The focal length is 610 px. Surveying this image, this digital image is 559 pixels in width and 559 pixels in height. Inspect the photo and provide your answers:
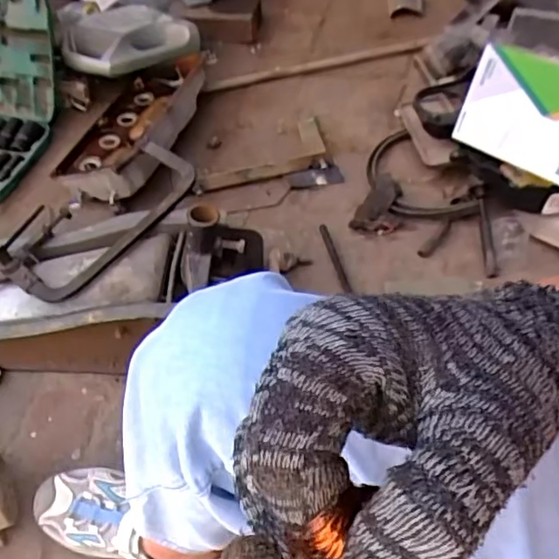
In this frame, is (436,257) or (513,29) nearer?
(436,257)

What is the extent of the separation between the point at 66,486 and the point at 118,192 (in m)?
0.557

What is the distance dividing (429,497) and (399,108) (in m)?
1.247

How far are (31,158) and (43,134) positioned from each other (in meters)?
0.076

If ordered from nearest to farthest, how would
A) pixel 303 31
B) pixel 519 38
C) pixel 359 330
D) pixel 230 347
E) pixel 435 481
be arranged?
pixel 435 481 < pixel 359 330 < pixel 230 347 < pixel 519 38 < pixel 303 31

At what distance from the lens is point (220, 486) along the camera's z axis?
38.1 cm

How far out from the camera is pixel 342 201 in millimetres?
1153

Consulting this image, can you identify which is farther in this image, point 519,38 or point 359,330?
point 519,38

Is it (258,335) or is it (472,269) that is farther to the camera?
(472,269)

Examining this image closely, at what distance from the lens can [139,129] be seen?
1.220 m

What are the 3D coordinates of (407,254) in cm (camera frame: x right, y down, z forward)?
(21.9, -4.2, 106.4)

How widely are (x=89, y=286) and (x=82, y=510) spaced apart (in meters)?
0.328

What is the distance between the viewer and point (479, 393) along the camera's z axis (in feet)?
0.572

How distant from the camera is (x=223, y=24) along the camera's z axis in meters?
1.579

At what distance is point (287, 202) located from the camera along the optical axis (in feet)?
3.772

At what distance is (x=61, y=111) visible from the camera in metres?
1.364

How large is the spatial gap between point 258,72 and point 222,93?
116 millimetres

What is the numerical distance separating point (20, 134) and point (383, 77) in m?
0.823

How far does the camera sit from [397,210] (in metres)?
1.124

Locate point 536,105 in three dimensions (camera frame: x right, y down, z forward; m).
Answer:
(0.371, -0.251, 0.920)

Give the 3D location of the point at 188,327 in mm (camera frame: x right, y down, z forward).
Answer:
(-54, 29, 354)

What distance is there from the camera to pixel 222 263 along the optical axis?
914 mm

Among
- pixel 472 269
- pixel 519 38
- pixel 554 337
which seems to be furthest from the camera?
pixel 519 38
